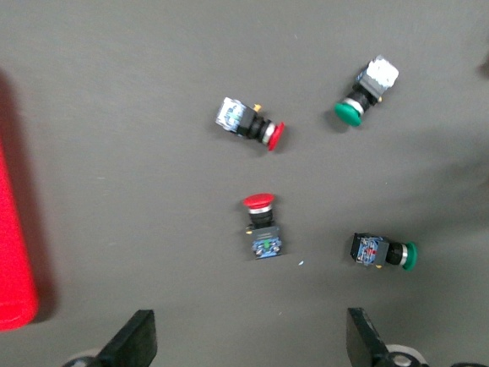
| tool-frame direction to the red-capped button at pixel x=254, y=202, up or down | up |
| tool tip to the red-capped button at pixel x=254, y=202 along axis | 24.3 centimeters |
